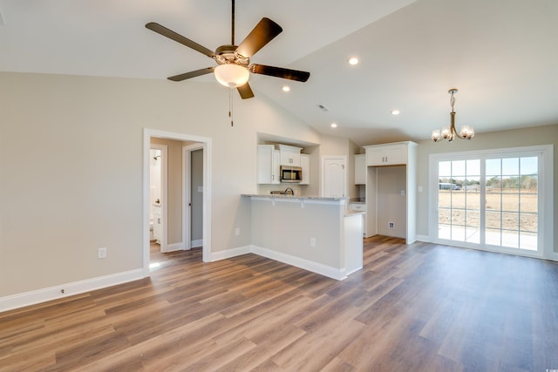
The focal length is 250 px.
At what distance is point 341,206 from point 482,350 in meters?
1.96

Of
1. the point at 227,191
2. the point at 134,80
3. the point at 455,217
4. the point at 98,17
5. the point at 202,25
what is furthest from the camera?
the point at 455,217

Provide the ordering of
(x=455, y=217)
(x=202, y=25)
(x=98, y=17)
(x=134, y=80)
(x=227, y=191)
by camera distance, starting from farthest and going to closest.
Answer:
(x=455, y=217) → (x=227, y=191) → (x=134, y=80) → (x=202, y=25) → (x=98, y=17)

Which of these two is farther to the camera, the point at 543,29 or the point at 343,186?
the point at 343,186

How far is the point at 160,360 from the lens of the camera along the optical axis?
6.21ft

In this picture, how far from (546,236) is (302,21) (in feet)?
17.9

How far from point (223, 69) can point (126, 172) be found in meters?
2.24

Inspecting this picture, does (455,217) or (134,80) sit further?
(455,217)

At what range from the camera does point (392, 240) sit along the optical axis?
19.6ft

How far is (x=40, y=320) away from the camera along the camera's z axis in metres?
2.46

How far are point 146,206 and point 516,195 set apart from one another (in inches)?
253

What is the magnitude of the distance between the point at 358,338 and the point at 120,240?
310cm

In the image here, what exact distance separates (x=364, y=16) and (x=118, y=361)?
3.69 meters

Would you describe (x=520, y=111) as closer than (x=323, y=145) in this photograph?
Yes

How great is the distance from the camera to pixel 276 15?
2.49 meters

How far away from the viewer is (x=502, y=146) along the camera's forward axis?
4.82 meters

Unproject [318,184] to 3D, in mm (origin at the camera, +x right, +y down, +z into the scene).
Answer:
(1006, -44, 6398)

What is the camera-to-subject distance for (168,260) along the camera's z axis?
14.4ft

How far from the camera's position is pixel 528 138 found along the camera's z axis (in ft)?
15.0

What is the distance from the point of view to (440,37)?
2.69 m

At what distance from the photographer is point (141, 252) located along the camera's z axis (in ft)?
11.6

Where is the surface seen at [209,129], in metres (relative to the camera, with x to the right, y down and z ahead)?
(-1.17, -0.96, 4.27)

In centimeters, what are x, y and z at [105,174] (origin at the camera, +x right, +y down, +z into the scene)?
(-222, -15, 324)
